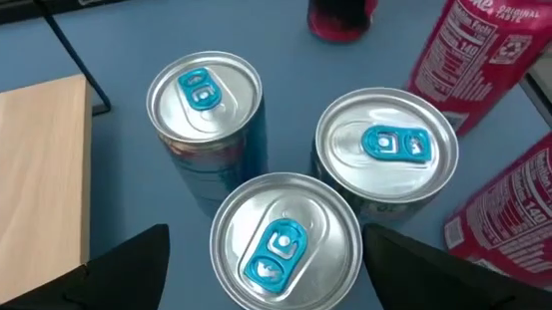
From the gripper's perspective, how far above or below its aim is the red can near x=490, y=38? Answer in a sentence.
Viewed through the wrist-mounted camera, the red can near x=490, y=38 is displaced vertically from the gripper's boresight by 70 millimetres up.
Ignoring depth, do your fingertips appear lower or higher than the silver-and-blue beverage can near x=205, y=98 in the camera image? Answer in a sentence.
The fingertips are lower in the camera image.
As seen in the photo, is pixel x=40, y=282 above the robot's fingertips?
No.
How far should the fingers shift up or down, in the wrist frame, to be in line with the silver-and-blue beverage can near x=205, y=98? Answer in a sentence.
In the gripper's frame, the silver-and-blue beverage can near x=205, y=98 sits relative to its pointing line, up or down, at 42 millimetres up.
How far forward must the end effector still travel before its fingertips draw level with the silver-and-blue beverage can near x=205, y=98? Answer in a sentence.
Projected onto the approach axis, the distance from the fingertips to the silver-and-blue beverage can near x=205, y=98 comes to 49 millimetres.
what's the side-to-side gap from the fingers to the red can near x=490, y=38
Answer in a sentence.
The TCP must translate sideways to align with the red can near x=490, y=38, by 133 millimetres to the right.
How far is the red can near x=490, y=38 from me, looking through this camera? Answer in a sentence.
The red can near x=490, y=38 lies at roughly 180 millimetres from the camera.
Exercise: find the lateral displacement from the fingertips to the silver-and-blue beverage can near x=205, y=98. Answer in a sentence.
The TCP must translate sideways to align with the silver-and-blue beverage can near x=205, y=98, by 24 millimetres to the left.
